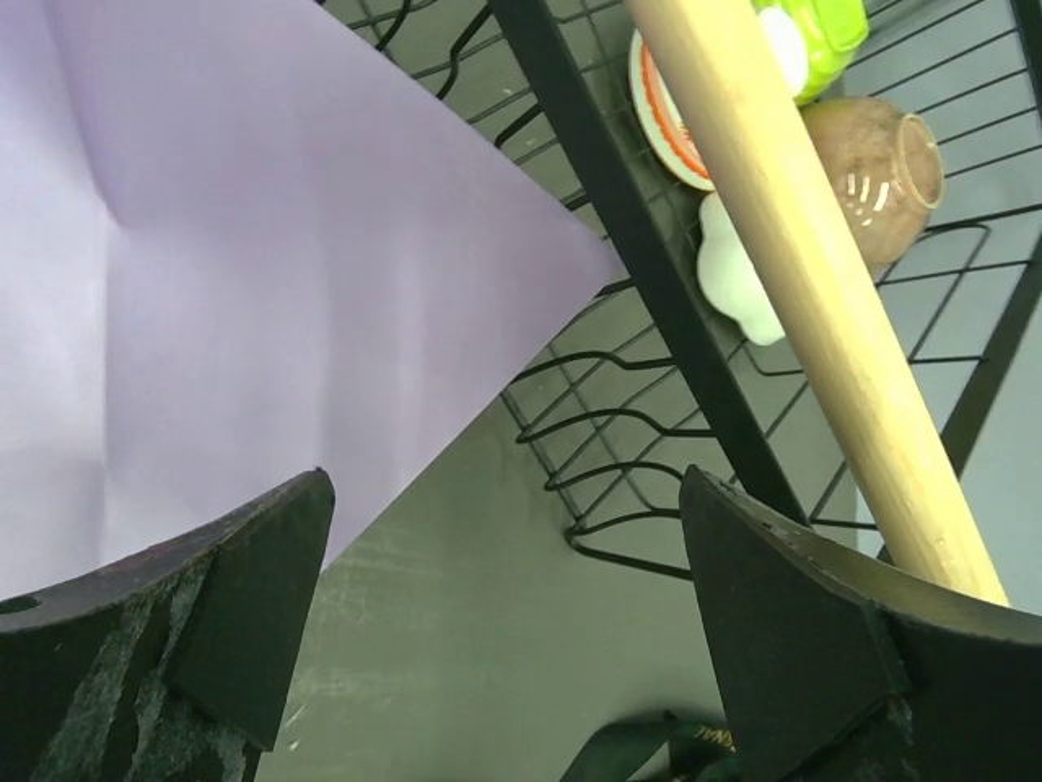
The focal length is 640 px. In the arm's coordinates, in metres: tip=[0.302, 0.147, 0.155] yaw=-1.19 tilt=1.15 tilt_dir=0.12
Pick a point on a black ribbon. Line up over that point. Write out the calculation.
Black ribbon: at (684, 753)
Spot straight below the gripper: (356, 500)
Offset right in the picture ≈ 0.190 m
Offset up in the picture ≈ -0.127 m
Picture right, in the arm's axes = (cos(yaw), sin(yaw)) = (cos(-1.19), sin(-1.19)) = (0.372, -0.928)
Picture up, in the arm's axes = (-sin(yaw), cos(yaw)) = (0.928, 0.372)
Move = offset right * picture right + offset up * picture up = 0.190 * (0.372, -0.928) + (-0.127) * (0.928, 0.372) = (-0.047, -0.224) m
New position = tip + move = (0.302, 0.147) + (-0.047, -0.224) = (0.255, -0.077) m
Length of the move = sqrt((-0.047)^2 + (-0.224)^2) = 0.229 m
Lined up before the move (within 0.02 m)? 0.229 >= 0.02, so no
